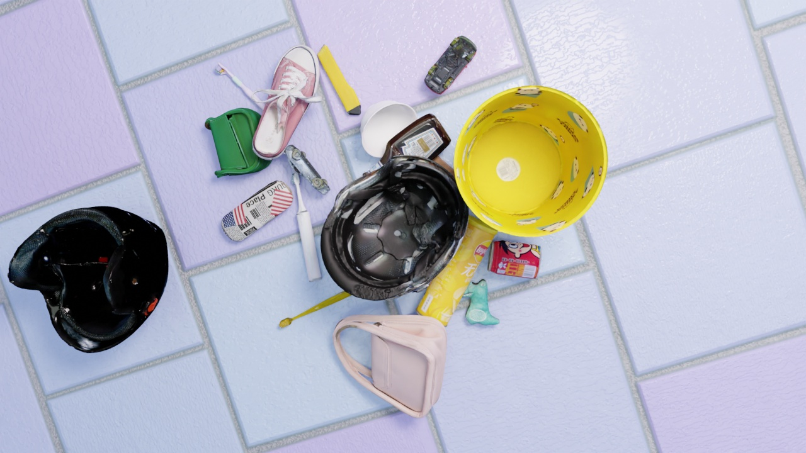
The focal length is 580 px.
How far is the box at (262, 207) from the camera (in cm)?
116.3
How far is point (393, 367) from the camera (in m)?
1.070
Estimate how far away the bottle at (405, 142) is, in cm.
109.7
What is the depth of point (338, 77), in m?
1.129
